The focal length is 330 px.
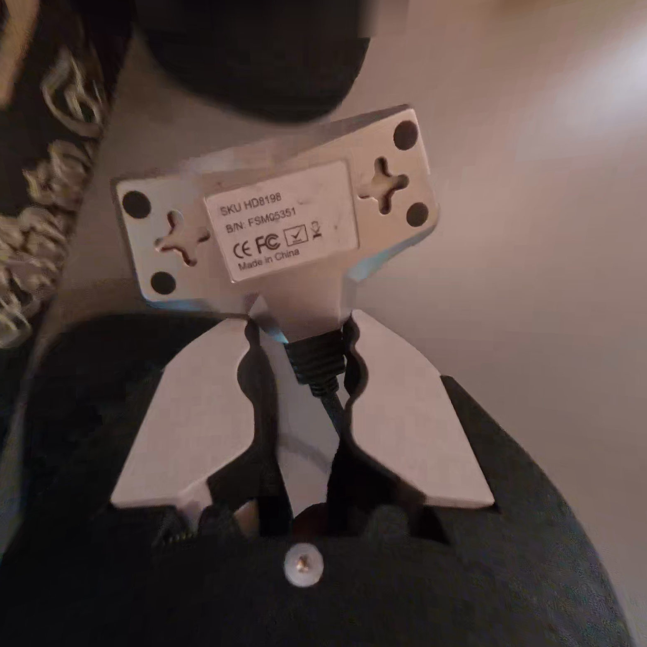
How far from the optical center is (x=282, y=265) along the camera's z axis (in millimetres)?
112

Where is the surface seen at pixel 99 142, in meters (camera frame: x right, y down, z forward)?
(-0.122, -0.098, 0.177)

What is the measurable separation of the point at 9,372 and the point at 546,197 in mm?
368

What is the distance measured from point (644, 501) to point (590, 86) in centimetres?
31.3

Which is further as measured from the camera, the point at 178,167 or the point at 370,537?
the point at 178,167

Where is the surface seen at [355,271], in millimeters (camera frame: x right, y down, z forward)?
(11, -18, 119)

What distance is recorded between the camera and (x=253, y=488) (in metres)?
0.075

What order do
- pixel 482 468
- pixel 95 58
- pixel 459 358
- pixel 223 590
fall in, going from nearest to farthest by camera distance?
pixel 223 590 < pixel 482 468 < pixel 95 58 < pixel 459 358

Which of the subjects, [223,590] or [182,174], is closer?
[223,590]

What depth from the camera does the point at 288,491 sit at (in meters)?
0.201

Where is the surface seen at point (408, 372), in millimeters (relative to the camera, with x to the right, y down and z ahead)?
(24, 14, 95)

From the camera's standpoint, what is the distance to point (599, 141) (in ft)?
0.841

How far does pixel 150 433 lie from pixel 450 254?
210mm

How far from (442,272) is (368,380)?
0.158 m

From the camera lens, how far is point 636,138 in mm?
265

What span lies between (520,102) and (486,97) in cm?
2.5

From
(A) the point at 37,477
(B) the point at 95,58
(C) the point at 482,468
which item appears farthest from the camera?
(B) the point at 95,58

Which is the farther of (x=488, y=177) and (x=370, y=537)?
(x=488, y=177)

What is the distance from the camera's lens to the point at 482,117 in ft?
0.761

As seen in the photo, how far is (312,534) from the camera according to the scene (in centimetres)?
19.4

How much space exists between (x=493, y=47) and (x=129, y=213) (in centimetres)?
26.0

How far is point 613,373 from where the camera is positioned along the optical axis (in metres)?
0.264

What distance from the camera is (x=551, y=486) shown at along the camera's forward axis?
6.7cm
